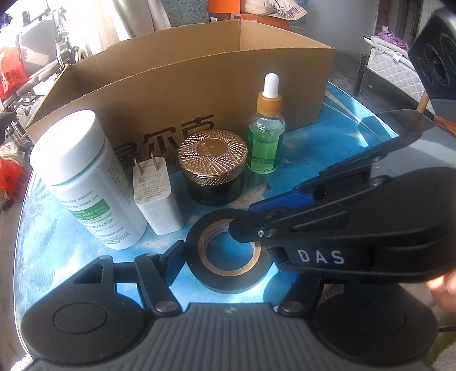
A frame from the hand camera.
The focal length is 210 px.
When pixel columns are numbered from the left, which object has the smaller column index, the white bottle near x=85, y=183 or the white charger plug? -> the white bottle
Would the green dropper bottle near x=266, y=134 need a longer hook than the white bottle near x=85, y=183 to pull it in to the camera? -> yes
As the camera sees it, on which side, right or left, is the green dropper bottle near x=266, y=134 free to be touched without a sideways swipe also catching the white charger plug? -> right
